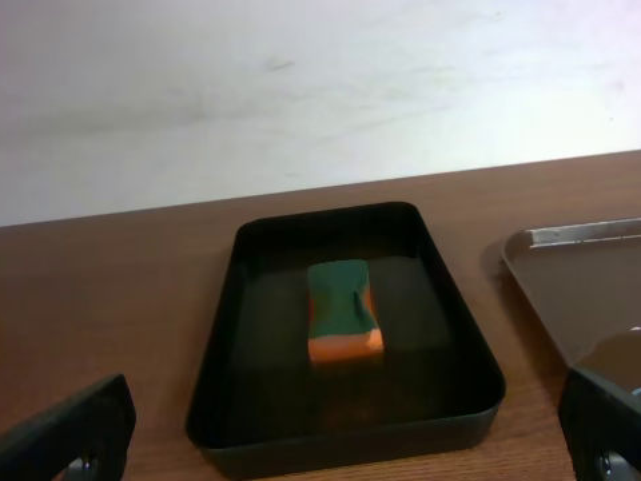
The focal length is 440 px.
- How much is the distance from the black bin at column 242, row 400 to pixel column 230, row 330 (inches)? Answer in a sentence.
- My estimate is 2.7 inches.
